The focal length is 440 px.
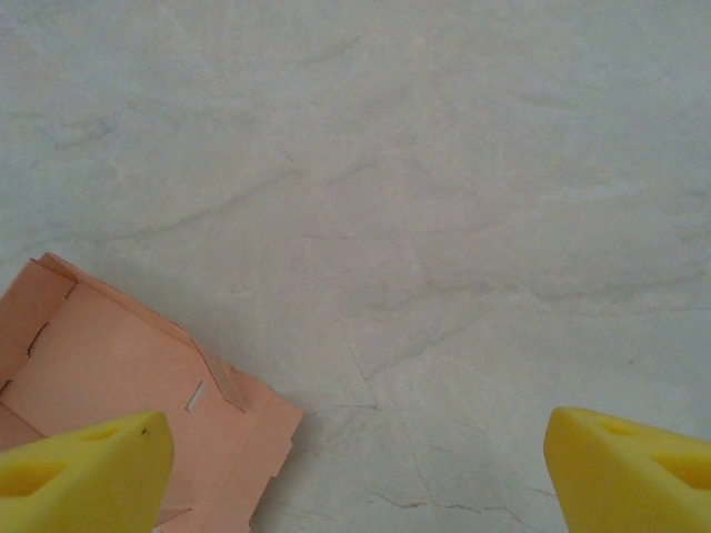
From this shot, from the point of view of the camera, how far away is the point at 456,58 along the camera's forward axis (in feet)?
1.156

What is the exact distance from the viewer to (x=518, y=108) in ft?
1.046

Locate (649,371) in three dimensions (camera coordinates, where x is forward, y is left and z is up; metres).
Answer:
(0.231, -0.160, -0.055)

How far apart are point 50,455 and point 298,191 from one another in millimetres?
273

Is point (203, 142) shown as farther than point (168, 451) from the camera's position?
Yes

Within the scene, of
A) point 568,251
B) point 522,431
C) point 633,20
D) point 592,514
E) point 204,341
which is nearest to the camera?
point 592,514

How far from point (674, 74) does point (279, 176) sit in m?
0.292

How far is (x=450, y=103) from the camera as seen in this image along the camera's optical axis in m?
0.334

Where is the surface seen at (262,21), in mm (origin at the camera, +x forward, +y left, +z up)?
(426, 86, 243)

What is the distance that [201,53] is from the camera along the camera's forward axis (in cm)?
42.6

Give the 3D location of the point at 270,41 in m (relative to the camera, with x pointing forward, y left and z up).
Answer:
(0.411, 0.076, 0.214)

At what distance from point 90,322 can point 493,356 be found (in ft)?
0.928

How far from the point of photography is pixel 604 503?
0.073 metres

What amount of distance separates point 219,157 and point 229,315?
143mm

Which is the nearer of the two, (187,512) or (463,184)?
(187,512)

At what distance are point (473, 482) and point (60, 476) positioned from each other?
211mm

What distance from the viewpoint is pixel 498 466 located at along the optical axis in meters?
0.228

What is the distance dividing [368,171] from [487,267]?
11.3 cm

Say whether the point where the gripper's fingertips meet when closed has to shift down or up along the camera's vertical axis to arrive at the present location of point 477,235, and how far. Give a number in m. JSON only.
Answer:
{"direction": "up", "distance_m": 0.056}

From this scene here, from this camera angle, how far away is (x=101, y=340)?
1.022 ft

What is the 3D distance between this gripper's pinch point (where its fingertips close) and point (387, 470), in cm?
16.6

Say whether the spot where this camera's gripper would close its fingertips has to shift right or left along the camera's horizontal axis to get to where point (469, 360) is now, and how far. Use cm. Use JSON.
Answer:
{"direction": "right", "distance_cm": 6.8}

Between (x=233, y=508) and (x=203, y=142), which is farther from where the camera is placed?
(x=203, y=142)

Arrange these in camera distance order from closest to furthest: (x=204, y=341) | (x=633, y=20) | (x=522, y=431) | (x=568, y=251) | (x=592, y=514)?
(x=592, y=514), (x=522, y=431), (x=568, y=251), (x=204, y=341), (x=633, y=20)

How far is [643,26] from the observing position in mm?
326

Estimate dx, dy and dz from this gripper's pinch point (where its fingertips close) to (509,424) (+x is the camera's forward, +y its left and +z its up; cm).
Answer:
(14.2, -8.5, -5.0)

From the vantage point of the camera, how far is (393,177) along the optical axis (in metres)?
0.317
